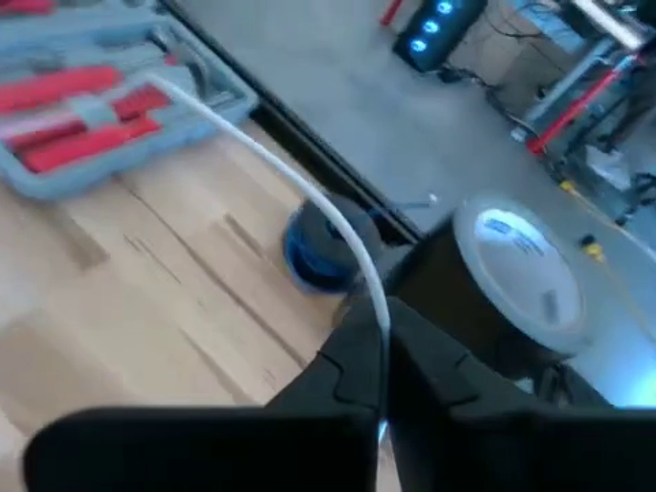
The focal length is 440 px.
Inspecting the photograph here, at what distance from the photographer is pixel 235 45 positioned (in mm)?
1923

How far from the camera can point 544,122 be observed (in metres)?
3.022

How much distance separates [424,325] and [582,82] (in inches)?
134.19

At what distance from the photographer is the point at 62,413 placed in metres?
0.199

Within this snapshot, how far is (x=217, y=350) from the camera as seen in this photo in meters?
0.247

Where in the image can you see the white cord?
[373, 280]

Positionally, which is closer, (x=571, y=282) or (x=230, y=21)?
(x=571, y=282)

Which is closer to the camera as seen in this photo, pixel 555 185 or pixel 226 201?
pixel 226 201

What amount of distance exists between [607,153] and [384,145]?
1.946m

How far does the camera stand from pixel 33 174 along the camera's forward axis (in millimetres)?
251

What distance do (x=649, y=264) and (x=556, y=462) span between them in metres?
3.288

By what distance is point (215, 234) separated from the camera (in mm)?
291

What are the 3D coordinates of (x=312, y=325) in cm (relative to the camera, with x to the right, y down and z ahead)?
(-1.0, 5.1, 28.5)

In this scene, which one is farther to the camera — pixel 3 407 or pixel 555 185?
pixel 555 185

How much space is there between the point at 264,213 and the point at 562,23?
312.3 cm

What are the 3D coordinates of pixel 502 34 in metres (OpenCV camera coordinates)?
(1.187, -1.438, 2.983)

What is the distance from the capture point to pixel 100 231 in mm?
257

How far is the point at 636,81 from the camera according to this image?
8.982ft
